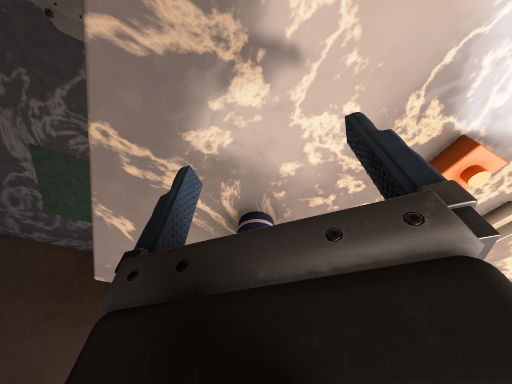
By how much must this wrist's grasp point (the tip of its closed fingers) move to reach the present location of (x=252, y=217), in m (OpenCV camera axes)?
(-0.012, 0.069, 0.197)

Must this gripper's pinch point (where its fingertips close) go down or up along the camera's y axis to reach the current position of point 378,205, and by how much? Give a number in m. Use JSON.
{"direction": "down", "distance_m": 0.031}

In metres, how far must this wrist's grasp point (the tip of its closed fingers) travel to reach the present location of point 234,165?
0.152

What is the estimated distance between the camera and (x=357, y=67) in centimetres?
22.0

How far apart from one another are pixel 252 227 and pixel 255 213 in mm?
32

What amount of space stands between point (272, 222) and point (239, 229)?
0.058 m

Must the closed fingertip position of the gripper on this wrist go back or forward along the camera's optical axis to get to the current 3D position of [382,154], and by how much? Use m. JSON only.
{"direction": "back", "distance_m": 0.055}

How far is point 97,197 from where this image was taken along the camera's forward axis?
1.104 ft

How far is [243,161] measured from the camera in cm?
29.5

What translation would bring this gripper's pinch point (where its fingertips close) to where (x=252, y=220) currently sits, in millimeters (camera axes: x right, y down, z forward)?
(-12, 73, 191)

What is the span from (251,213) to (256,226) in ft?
0.105

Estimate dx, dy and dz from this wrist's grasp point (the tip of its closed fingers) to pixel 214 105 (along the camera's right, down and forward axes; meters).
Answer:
(-0.054, -0.072, 0.092)

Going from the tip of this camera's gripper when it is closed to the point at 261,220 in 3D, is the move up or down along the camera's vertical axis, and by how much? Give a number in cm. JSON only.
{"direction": "down", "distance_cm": 7.3}

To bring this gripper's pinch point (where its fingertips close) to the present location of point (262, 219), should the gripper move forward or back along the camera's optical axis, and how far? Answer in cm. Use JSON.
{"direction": "forward", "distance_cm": 19.4}

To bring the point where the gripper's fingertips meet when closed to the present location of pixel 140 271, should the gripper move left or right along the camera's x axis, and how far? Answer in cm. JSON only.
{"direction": "left", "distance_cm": 4.8}

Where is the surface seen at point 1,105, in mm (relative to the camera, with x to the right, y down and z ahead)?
(-1129, -384, 939)

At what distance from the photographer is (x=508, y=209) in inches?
13.60

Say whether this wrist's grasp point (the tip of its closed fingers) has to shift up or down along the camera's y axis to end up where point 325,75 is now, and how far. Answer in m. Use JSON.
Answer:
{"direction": "up", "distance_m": 0.096}

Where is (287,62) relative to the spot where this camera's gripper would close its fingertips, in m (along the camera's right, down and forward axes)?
(0.026, -0.105, 0.064)

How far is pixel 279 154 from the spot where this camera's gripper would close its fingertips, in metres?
0.140
